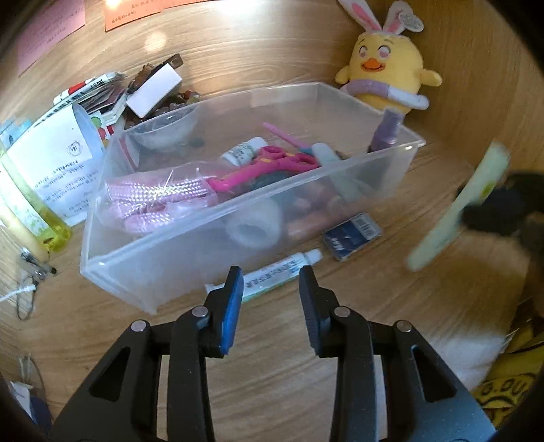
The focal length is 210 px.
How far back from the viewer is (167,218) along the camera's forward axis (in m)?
0.089

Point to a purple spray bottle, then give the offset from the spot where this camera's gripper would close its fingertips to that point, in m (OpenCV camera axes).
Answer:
[388,131], offset (0.099, -0.112, 0.018)

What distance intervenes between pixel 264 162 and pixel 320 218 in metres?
0.058

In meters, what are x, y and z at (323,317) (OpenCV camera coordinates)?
(0.020, 0.039, 0.076)

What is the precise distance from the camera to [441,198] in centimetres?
19.7

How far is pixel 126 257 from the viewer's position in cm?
7.8

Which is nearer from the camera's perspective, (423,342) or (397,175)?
(423,342)

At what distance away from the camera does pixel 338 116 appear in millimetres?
221

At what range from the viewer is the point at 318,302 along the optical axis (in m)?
0.086

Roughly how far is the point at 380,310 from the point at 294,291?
0.067m

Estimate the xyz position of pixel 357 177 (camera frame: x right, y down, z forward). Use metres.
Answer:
(0.056, -0.029, 0.128)

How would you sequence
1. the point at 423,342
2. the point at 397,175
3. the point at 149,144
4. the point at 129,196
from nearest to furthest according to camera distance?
1. the point at 423,342
2. the point at 129,196
3. the point at 397,175
4. the point at 149,144

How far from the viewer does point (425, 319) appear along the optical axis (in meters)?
0.119

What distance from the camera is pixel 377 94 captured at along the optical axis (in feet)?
0.837

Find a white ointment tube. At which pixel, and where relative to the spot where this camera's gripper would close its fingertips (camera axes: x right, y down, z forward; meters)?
(282,268), offset (0.007, -0.003, 0.009)

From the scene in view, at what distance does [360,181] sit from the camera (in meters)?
0.134

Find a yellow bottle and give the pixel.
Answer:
(37, 211)

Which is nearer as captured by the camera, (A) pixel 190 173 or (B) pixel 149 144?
(A) pixel 190 173

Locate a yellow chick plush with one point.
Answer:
[384,68]

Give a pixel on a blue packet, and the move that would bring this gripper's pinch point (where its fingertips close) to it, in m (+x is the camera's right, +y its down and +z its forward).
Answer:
(352, 234), offset (0.065, -0.024, 0.032)

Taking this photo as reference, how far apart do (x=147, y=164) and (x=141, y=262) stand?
0.536 feet

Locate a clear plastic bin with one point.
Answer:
(190, 234)

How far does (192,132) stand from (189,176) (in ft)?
0.428
